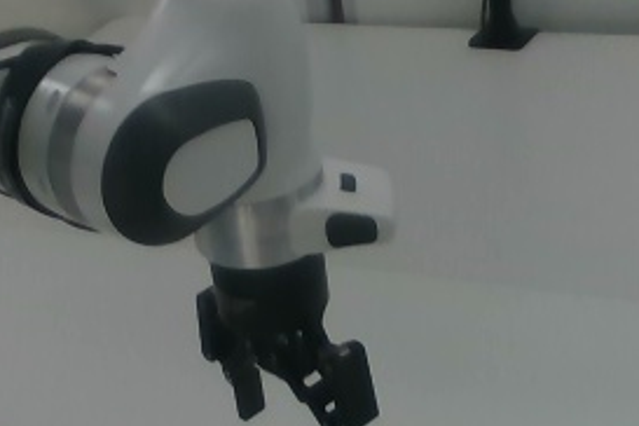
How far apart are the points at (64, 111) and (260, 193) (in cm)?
13.4
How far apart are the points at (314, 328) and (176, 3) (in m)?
0.24
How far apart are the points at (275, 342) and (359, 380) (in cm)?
6.4
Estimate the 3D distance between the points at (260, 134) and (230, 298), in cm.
13.4
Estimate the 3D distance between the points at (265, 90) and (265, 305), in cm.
14.9
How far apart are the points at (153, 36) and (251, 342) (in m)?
0.25
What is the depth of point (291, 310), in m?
0.90
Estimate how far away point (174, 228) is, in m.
0.78
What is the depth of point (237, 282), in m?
0.89
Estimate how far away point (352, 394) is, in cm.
91.4
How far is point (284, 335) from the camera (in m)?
0.93
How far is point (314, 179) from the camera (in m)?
0.86
